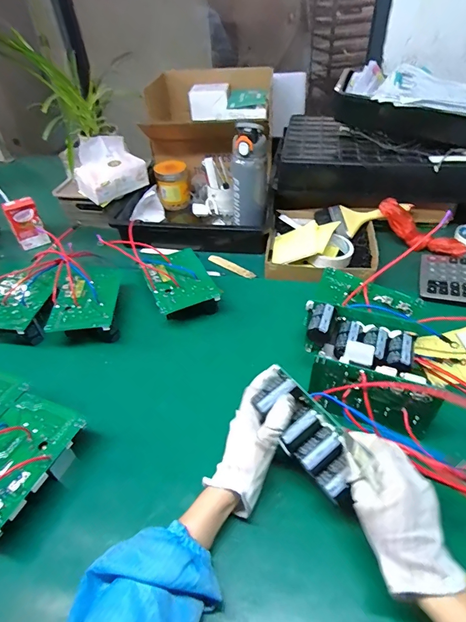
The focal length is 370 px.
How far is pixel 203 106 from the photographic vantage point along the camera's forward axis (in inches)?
39.72

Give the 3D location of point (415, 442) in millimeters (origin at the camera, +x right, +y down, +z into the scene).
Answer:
(212, 152, 434)

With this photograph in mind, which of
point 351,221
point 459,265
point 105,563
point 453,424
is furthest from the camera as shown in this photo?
point 351,221

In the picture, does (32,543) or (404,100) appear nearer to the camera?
(32,543)

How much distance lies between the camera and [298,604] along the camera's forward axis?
393 mm

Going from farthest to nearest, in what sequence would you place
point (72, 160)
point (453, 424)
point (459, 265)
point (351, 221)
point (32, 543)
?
point (72, 160)
point (351, 221)
point (459, 265)
point (453, 424)
point (32, 543)

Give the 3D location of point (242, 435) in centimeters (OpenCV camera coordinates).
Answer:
(1.2, 15.0, 44.7)

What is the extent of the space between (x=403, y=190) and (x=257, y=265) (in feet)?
1.204

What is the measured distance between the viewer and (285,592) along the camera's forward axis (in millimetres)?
401

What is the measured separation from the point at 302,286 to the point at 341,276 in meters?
0.114

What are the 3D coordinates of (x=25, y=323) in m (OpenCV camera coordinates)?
(-0.368, 0.022, 0.660)

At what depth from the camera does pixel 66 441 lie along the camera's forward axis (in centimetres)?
47.8

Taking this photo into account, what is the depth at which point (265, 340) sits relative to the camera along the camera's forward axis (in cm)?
64.7

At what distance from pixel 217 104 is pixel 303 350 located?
765 millimetres

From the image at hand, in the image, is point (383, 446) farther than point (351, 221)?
No

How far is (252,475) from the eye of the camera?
16.57 inches

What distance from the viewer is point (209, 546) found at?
0.402 meters

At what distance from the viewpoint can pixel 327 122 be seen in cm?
100.2

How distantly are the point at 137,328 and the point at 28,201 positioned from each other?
492mm

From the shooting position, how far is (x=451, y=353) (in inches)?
23.88

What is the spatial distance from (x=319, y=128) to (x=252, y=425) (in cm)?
85.3

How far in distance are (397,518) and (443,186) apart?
2.384ft
